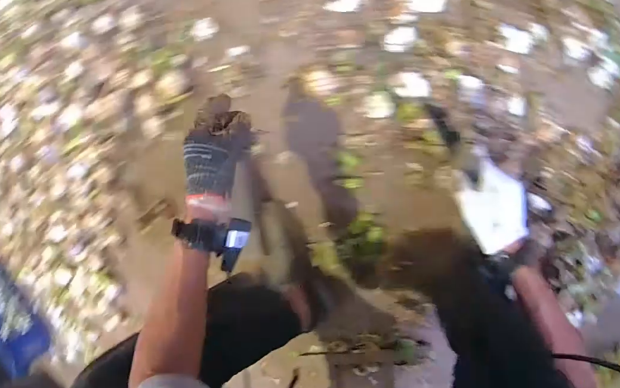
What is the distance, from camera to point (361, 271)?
66.3 centimetres

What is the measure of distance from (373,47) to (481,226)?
31.2 centimetres

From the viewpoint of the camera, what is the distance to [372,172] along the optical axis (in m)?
0.59

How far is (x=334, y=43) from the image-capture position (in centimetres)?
54.8

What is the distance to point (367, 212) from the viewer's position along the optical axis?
24.33 inches

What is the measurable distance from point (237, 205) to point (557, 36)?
0.60 meters

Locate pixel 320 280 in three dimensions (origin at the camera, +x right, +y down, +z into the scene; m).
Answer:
(0.022, 0.168, 0.703)

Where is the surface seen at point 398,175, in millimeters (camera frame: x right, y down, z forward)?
(142, -30, 578)

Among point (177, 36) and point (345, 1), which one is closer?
point (345, 1)

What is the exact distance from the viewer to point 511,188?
0.40m

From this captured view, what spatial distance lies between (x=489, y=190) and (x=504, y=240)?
0.06 metres

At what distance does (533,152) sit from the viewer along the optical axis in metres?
0.49

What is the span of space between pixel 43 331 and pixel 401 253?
1635 mm

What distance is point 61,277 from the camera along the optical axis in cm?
97.4

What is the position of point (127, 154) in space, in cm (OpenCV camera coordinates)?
(-40.6, -8.6, 74.6)

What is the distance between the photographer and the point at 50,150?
0.75m

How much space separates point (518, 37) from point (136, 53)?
68.0cm

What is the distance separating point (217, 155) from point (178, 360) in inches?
9.95

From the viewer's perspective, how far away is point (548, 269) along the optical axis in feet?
1.62
